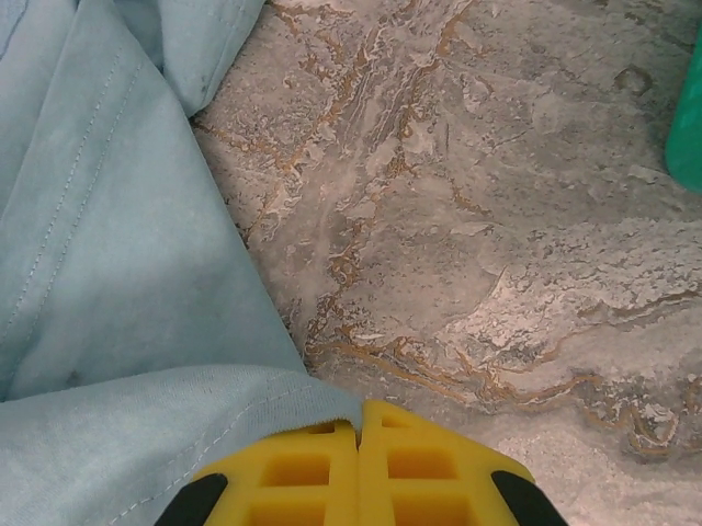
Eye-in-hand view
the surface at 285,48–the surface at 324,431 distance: 15 cm
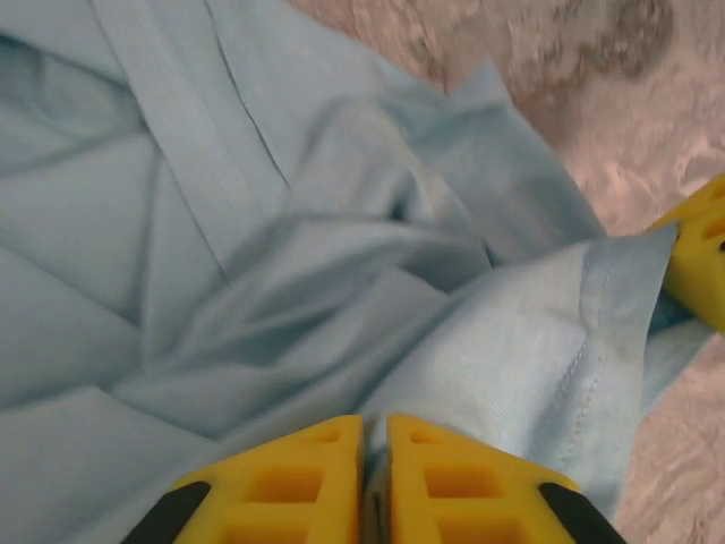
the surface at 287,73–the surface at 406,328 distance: 12 cm
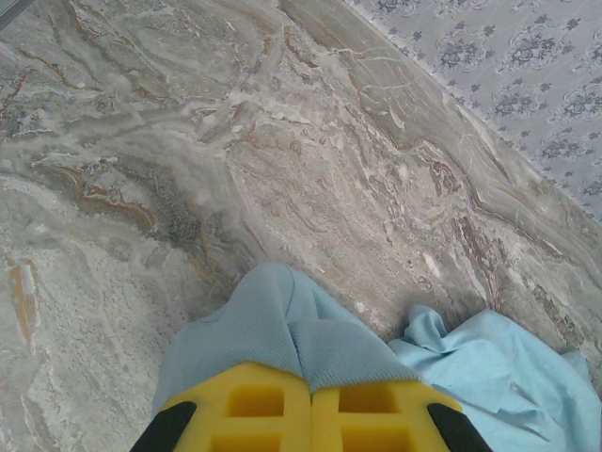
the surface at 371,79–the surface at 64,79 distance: 32 cm
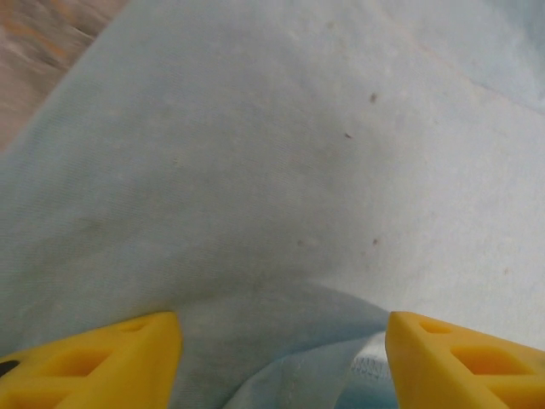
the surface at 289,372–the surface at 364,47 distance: 11 cm
